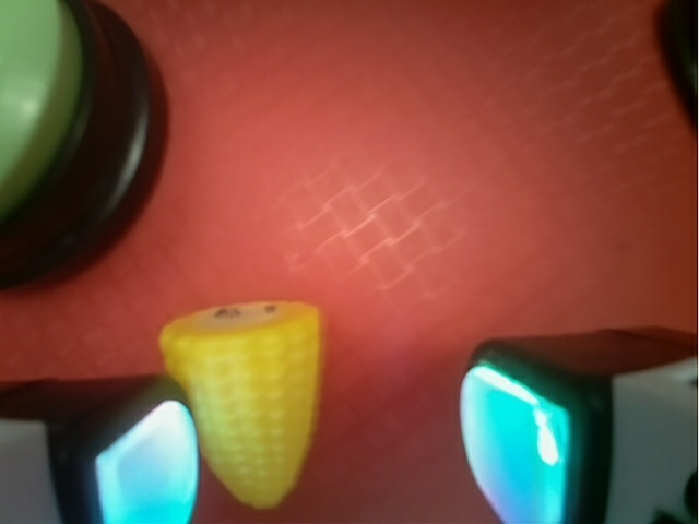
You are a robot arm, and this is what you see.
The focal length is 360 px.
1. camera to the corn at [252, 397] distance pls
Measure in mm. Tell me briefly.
Approximately 66 mm.
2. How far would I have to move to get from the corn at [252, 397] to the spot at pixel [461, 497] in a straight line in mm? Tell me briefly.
About 60 mm, straight-line.
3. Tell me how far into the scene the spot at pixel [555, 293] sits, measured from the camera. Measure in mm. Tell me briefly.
89 mm or so.
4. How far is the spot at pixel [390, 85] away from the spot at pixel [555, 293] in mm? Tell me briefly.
Looks like 68 mm.
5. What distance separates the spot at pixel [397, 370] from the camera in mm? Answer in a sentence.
Its depth is about 87 mm.
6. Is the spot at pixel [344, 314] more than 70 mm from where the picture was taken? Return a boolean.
True
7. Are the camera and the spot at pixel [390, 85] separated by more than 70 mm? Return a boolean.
True
